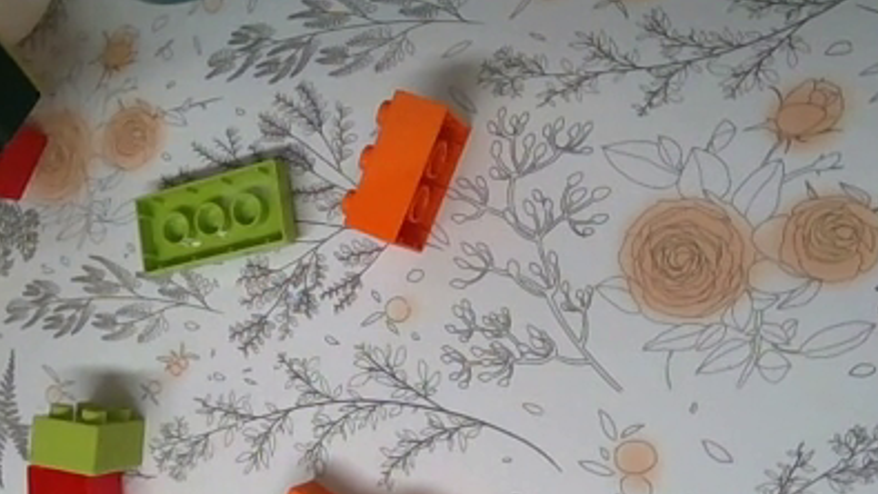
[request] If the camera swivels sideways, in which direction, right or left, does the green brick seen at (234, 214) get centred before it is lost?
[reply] left
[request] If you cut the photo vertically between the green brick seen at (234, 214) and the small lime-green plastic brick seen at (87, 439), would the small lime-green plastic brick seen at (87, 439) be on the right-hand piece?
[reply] no
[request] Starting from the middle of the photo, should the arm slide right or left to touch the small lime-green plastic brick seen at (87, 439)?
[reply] left
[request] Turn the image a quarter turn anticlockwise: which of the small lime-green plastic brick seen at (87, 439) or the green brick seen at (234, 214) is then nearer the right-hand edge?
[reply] the small lime-green plastic brick
